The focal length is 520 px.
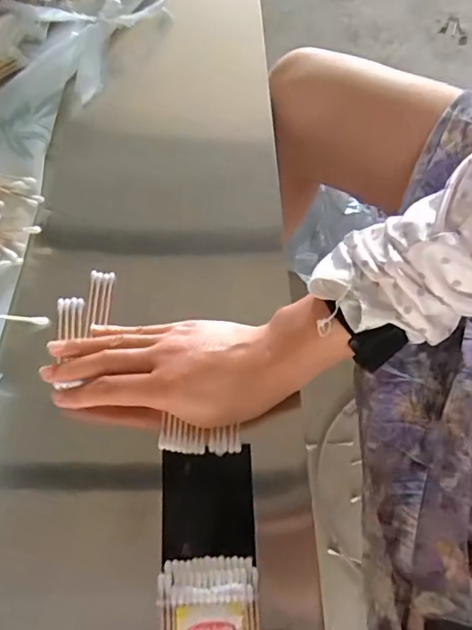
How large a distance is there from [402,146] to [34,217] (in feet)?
1.08

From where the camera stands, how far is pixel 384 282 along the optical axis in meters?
0.29

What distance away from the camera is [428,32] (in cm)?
138.1

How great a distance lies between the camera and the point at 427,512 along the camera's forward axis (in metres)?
0.33

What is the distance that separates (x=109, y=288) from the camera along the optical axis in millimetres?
410

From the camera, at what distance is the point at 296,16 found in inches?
50.62

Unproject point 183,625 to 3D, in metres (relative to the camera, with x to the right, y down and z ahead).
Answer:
(-0.031, 0.184, 0.294)

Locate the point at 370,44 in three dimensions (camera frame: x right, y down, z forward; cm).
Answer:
(33.2, -67.1, 133.8)

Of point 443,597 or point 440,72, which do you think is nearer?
point 443,597

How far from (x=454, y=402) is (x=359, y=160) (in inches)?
9.70

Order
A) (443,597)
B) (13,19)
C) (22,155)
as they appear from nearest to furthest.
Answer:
1. (443,597)
2. (22,155)
3. (13,19)

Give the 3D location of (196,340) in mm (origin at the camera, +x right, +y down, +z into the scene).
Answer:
(-27, 18, 349)

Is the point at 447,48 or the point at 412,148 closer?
the point at 412,148

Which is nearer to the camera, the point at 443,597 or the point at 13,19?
the point at 443,597

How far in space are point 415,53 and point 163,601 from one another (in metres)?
1.43

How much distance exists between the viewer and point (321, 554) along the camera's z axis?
0.77 m

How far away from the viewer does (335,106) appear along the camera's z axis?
0.49 metres

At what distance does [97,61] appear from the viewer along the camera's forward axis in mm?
494

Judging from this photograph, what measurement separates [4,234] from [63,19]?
22.8 cm

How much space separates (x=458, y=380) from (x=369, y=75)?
0.30 metres

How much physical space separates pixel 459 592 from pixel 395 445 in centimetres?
10.4

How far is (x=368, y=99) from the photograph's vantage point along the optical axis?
48.4cm

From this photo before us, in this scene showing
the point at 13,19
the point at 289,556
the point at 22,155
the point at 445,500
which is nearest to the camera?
the point at 445,500
